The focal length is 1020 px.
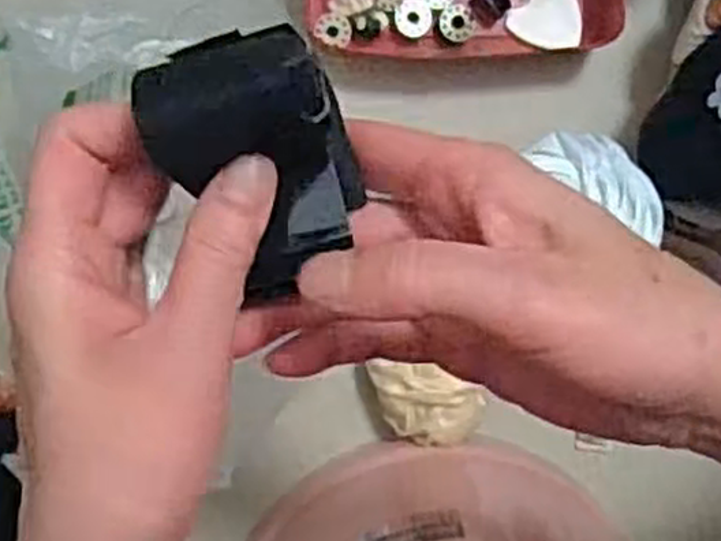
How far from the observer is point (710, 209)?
1.844 feet

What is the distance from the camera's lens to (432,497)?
560mm

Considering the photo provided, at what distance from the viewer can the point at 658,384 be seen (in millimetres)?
235

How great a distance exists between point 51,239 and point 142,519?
72 mm

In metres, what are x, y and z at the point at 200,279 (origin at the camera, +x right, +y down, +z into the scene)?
(-0.040, 0.002, 0.255)

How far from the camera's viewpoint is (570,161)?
515 mm

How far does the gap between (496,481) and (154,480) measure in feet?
1.153

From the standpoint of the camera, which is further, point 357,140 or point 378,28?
point 378,28

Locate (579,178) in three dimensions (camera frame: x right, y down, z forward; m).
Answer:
(0.110, -0.046, 0.510)

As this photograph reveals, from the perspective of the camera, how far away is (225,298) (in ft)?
0.846

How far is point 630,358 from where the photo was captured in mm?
232

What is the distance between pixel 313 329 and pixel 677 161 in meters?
0.342

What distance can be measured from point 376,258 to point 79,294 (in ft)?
0.250

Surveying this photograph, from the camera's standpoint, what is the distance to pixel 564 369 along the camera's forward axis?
232mm

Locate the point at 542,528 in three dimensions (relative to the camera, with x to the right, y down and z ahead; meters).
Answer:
(0.097, 0.137, 0.547)

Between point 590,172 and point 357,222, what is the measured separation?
265 millimetres

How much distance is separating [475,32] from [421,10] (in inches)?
1.33

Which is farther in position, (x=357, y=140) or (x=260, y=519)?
(x=260, y=519)

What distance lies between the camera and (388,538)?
18.67 inches

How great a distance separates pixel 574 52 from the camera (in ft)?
1.934

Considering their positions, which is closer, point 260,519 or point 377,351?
point 377,351
